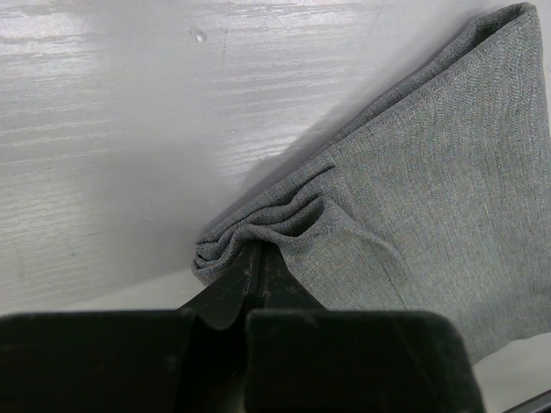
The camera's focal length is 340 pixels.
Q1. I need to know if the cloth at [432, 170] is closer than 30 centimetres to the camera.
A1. Yes.

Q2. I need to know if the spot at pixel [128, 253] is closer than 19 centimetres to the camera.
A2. Yes.

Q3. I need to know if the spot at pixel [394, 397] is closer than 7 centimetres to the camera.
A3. Yes.

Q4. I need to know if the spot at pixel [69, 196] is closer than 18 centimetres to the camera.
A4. Yes.

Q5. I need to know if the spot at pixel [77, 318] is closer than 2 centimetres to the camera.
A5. No.

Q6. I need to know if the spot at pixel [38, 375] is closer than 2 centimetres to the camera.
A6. No.

